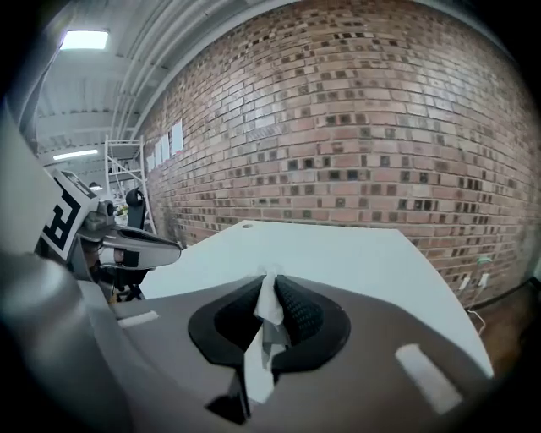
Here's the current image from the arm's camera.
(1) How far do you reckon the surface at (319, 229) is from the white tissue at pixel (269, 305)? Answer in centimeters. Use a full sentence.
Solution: The distance separating the surface at (319, 229) and the white tissue at pixel (269, 305) is roughly 50.2 centimeters.
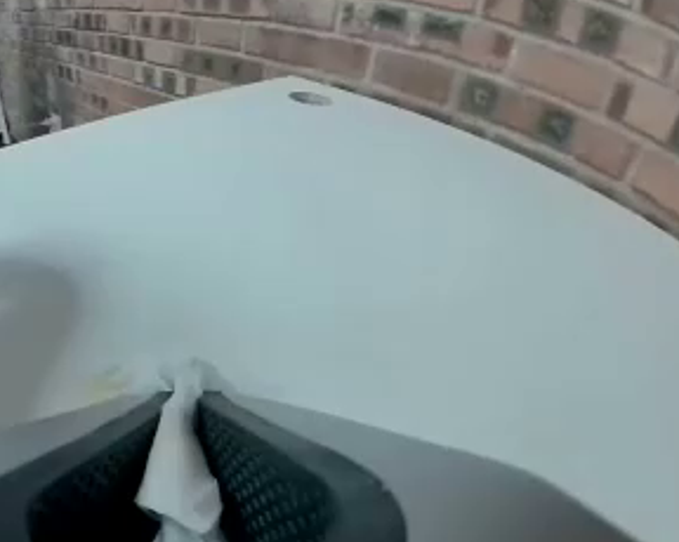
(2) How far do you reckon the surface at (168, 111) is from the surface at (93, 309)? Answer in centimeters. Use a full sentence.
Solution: The distance separating the surface at (168, 111) and the surface at (93, 309) is roughly 27.2 centimeters.
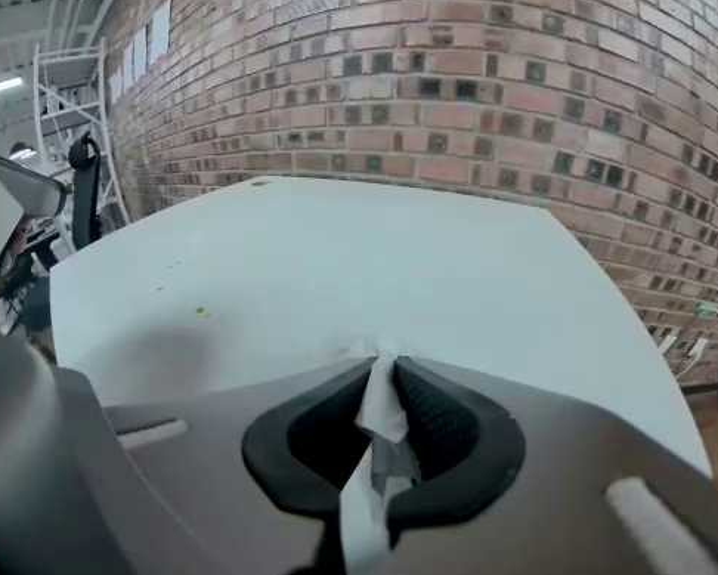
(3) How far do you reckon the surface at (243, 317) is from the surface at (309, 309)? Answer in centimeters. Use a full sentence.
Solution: The distance separating the surface at (243, 317) and the surface at (309, 309) is roughly 5.3 centimeters.
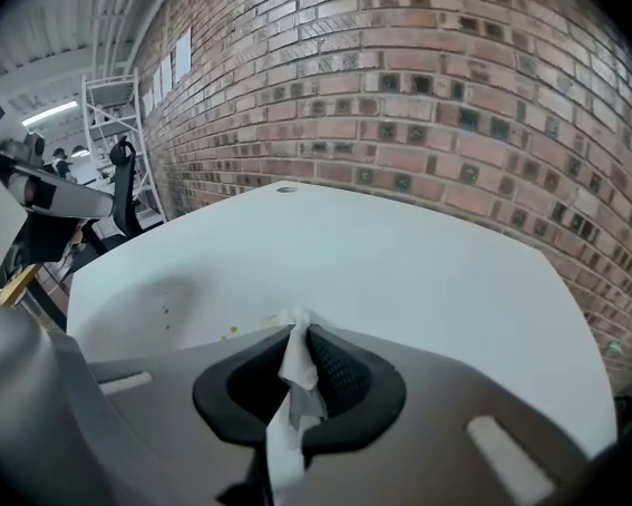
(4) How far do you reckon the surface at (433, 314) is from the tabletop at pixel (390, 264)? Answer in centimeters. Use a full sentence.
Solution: The distance separating the surface at (433, 314) and the tabletop at pixel (390, 264) is roughly 7.7 centimeters.
